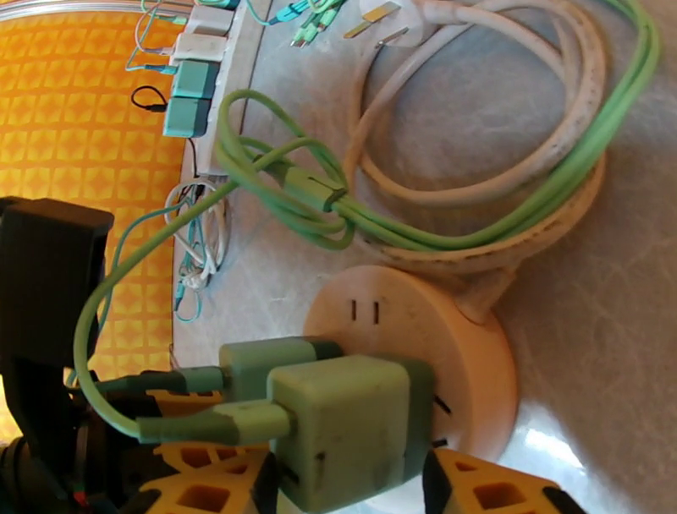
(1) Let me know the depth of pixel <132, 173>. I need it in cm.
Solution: ~57.0 cm
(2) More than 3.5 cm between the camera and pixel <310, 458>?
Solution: yep
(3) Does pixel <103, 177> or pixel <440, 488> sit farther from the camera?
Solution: pixel <103, 177>
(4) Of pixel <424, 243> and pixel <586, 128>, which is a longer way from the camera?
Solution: pixel <424, 243>
